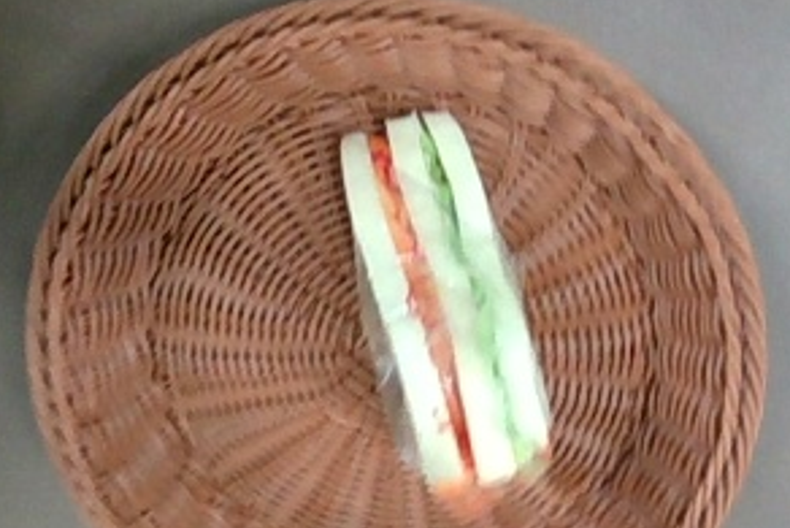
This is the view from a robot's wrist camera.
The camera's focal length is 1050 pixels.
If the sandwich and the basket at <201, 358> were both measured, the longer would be the basket.
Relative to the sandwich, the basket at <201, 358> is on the left in the image.
